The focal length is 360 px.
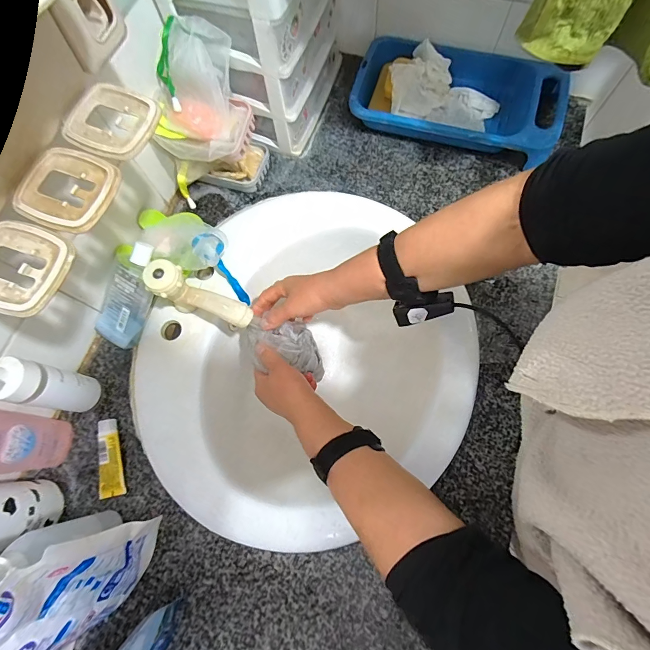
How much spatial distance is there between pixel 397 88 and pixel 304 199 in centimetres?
23.0

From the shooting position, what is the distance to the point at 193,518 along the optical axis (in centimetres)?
43.7

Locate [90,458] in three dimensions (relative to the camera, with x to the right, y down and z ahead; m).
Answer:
(-0.306, 0.174, 0.466)

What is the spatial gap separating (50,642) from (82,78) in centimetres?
50.9

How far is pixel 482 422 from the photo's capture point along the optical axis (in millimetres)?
456

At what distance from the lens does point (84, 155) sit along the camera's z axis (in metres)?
0.307

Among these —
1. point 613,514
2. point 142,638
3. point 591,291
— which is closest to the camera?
point 613,514

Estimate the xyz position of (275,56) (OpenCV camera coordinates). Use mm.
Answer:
(-63, -343, 458)

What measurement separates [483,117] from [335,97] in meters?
0.260

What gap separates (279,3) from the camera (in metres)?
0.406

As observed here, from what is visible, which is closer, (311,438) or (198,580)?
(311,438)

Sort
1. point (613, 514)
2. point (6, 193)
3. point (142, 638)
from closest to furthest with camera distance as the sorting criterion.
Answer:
point (613, 514) → point (6, 193) → point (142, 638)

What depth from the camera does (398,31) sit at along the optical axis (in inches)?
24.66

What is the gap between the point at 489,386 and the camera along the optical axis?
1.540 feet

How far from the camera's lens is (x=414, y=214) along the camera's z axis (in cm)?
55.8

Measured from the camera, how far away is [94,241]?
0.467m

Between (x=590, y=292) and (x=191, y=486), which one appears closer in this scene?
(x=590, y=292)

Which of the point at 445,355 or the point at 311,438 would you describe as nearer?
the point at 311,438

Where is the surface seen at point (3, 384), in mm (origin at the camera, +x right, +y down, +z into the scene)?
(-326, 60, 364)

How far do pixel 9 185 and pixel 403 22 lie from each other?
2.115 ft

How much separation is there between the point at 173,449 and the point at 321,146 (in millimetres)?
523

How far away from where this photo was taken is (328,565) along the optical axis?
1.361ft

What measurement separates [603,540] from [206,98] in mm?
578
